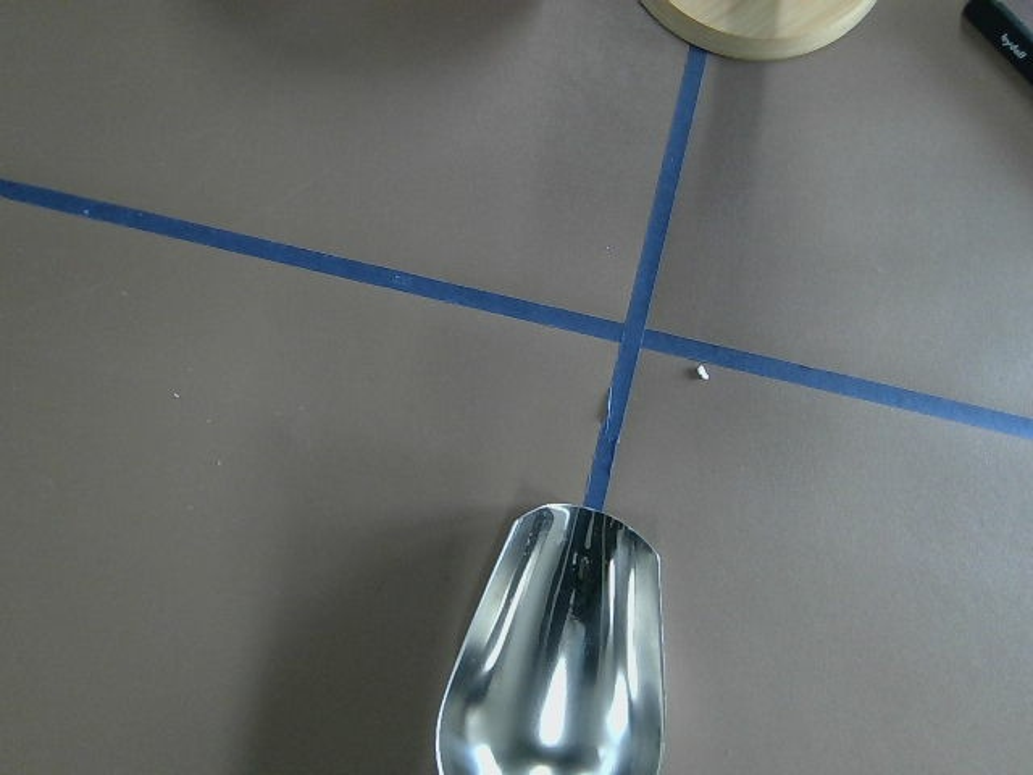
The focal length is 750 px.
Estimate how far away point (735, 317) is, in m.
0.378
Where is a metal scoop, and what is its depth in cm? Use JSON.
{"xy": [554, 693], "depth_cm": 32.9}
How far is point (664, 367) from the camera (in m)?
0.375
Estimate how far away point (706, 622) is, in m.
0.361
